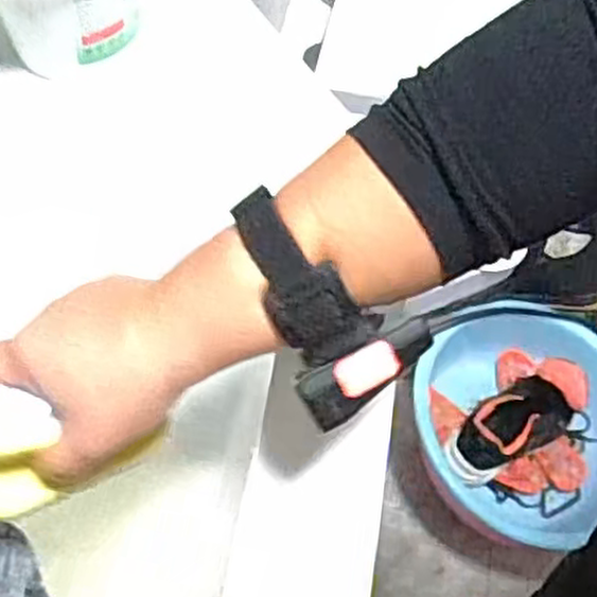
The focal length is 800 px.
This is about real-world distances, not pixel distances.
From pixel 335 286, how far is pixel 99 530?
31.3cm

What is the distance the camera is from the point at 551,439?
1230 millimetres

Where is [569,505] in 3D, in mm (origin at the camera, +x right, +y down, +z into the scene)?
(399, 303, 1202)

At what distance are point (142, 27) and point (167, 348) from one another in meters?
0.375

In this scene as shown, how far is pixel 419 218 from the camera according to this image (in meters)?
0.339

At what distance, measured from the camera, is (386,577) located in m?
1.211

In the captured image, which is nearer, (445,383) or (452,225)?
(452,225)

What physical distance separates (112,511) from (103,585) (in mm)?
48

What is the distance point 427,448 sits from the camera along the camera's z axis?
3.642 ft

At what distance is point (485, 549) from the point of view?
4.054 feet

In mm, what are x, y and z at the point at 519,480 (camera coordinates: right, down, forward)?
(330, 272, 1220)

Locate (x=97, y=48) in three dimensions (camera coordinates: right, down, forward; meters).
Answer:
(-0.154, -0.191, 0.598)

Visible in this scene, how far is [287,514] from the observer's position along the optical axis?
0.464m

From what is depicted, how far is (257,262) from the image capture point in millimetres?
352

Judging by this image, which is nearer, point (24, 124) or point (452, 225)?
point (452, 225)

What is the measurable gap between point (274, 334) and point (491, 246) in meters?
0.103

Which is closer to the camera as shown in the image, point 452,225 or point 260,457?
point 452,225

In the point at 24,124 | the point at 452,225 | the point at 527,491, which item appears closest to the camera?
the point at 452,225

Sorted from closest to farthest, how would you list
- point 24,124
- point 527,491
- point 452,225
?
point 452,225 < point 24,124 < point 527,491

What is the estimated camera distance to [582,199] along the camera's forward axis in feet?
1.102

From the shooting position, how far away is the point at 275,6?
128.9 cm

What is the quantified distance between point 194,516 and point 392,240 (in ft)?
1.058
